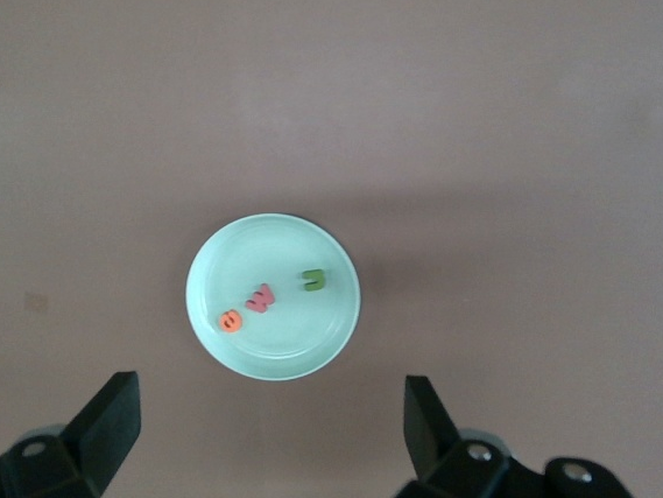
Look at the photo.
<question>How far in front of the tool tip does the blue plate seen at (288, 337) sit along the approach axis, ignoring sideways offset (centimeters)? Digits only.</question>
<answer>36.4</answer>
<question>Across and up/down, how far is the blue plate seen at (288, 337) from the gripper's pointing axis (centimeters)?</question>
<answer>left: 0.7, down: 12.4</answer>
